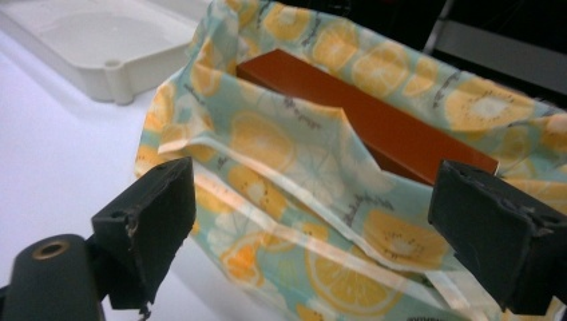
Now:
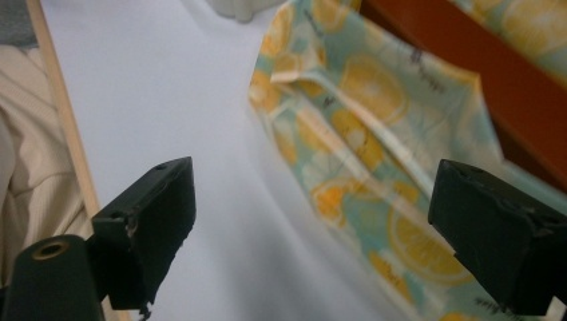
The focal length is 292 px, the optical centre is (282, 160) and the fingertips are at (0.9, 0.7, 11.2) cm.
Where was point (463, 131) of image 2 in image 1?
[345, 157]
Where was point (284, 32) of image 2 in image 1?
[167, 107]
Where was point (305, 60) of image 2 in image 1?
[192, 127]
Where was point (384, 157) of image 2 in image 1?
[287, 202]
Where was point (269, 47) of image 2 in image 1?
[153, 122]
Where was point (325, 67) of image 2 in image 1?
[213, 131]
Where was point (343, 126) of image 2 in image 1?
[241, 182]
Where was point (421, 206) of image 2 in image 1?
[335, 241]
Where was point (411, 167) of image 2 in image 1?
[314, 206]
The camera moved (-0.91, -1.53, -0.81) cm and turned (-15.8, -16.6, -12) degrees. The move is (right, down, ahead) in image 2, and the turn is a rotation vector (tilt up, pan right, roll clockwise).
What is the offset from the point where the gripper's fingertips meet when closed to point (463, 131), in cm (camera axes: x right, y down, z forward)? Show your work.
Same point in image 1: (345, 157)
Lens distortion: small
Without the rotation = (345, 157) rotated by (15.8, 16.6, 12) degrees = (455, 94)
Shift in y = 94 - 131 = -37 px
Pixels from centre = 94 - 160 = -66 px
Depth = (focal length × move down - pixels from centre × move ahead) / shift = (292 × (-1.53) - (-66) × (-0.81)) / (-37) = (-446.76 - 53.46) / (-37) = -500.22 / (-37) = 13.5 cm
Right of the camera = (x - centre x) × depth / focal length = (463 - 282) × 13.5 / 292 = 8.4 cm
Down from the camera = (y - centre y) × depth / focal length = (131 - 160) × 13.5 / 292 = -1.3 cm
From the fingertips = (right, down, depth) - fingertips = (8.4, -1.3, 13.5) - (0.9, 0.7, 11.2) = (7.5, -2.0, 2.3) cm
If I closed now, would that point be between the fingertips? no
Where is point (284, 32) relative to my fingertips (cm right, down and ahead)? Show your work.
Same point in image 1: (167, 107)
Lens distortion: small
Without the rotation = (167, 107) rotated by (15.8, 16.6, 12) degrees = (273, 8)
Shift in y = 8 - 32 = -24 px
Pixels from centre = 8 - 160 = -152 px
Depth = (focal length × move down - pixels from centre × move ahead) / shift = (292 × (-1.53) - (-152) × (-0.81)) / (-24) = (-446.76 - 123.12) / (-24) = -569.88 / (-24) = 23.7 cm
Right of the camera = (x - centre x) × depth / focal length = (284 - 282) × 23.7 / 292 = 0.2 cm
Down from the camera = (y - centre y) × depth / focal length = (32 - 160) × 23.7 / 292 = -10.4 cm
From the fingertips = (right, down, depth) - fingertips = (0.2, -10.4, 23.7) - (0.9, 0.7, 11.2) = (-0.7, -11.1, 12.5) cm
If I closed now, would that point be between the fingertips? no
